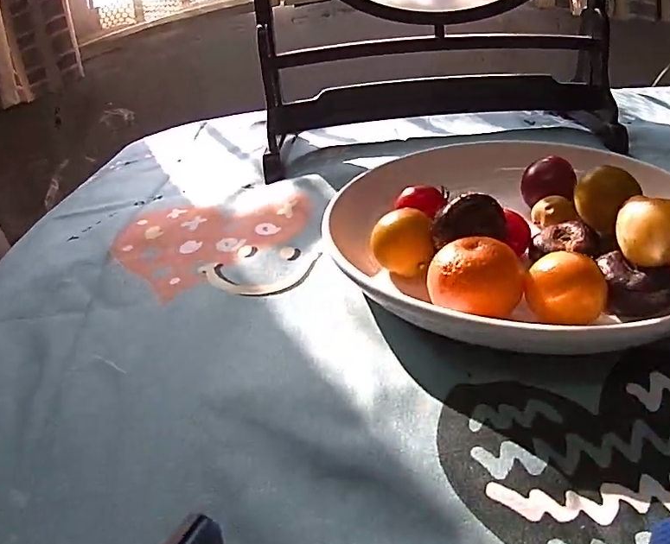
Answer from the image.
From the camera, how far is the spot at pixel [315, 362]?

Its depth is about 257 millimeters.

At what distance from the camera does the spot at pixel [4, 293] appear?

The spot at pixel [4, 293] sits about 367 millimeters away.

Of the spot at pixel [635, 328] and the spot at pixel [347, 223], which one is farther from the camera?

The spot at pixel [347, 223], I'd say.

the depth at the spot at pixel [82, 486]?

Maybe 210 millimeters.

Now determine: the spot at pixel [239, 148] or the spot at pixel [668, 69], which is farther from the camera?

Farther: the spot at pixel [668, 69]

